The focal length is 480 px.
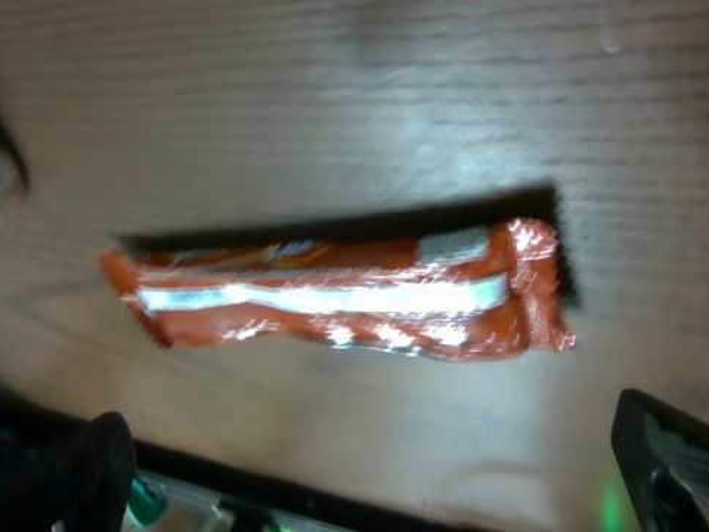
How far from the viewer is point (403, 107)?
124 mm

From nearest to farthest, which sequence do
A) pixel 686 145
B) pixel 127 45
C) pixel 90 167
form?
pixel 686 145 → pixel 127 45 → pixel 90 167

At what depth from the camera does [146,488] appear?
1.395ft

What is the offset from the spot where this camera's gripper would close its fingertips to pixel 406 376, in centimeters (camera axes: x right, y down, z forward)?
(2.2, 1.3, 11.4)

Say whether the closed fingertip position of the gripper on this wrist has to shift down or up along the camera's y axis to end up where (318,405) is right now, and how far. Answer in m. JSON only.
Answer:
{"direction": "down", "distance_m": 0.039}

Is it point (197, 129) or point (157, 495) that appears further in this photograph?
point (157, 495)

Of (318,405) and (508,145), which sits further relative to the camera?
(318,405)

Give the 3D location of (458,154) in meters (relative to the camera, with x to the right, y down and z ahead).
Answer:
(0.028, -0.030, 0.129)

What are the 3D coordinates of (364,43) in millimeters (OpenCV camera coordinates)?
(2, -54, 116)

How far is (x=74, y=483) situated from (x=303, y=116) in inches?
4.02

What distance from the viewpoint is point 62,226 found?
0.21m

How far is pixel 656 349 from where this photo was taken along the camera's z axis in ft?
0.50

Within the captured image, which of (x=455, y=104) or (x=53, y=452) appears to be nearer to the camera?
(x=53, y=452)

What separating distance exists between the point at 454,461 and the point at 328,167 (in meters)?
0.18

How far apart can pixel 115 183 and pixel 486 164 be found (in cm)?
13.8

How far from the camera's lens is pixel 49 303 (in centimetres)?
27.4

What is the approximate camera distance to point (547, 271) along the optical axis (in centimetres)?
13.2

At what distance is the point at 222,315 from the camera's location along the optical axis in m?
0.19

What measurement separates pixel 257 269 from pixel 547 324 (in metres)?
0.10

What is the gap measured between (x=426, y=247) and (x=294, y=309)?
0.06 metres

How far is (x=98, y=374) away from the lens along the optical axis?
326 millimetres

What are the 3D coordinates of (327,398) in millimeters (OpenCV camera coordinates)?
(-14, 68, 246)

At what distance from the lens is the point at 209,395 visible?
290 mm

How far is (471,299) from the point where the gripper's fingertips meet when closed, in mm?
62

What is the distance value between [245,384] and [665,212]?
8.47 inches

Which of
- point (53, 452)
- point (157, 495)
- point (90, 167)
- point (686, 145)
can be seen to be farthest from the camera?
point (157, 495)

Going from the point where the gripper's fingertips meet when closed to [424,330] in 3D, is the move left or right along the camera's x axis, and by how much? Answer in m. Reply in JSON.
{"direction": "right", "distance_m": 0.022}
